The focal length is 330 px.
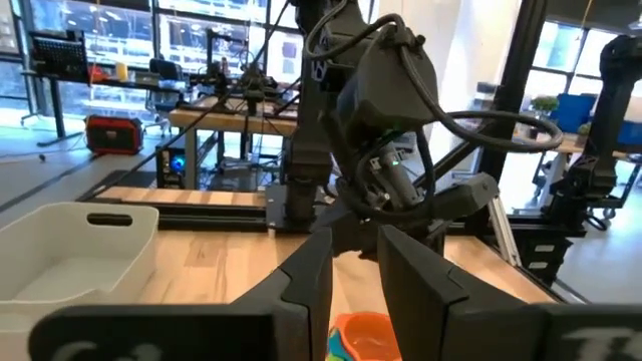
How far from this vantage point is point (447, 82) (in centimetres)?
402.9

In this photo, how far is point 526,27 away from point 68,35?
13.484 ft

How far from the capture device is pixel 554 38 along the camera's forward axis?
4.21 meters

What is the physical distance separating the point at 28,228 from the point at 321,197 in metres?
0.45

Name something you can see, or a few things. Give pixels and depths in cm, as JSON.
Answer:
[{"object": "basket", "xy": [69, 250], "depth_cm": 42.3}]

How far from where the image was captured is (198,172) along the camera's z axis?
6.248 ft

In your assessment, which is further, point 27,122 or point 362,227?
point 27,122

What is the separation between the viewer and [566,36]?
4.22 m

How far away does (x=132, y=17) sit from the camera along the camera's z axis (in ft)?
11.63

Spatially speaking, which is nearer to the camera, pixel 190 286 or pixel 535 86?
pixel 190 286

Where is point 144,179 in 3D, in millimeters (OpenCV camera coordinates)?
(-1504, -33, 2711)

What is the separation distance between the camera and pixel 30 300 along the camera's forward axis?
0.35 meters

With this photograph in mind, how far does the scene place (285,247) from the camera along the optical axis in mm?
534

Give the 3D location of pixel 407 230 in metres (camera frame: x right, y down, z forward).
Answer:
(0.070, 0.039, 0.272)

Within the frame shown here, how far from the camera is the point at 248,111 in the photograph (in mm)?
1812

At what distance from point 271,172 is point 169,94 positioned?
1705 mm

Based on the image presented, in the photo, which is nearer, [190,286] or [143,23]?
[190,286]

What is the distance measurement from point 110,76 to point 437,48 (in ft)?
12.28
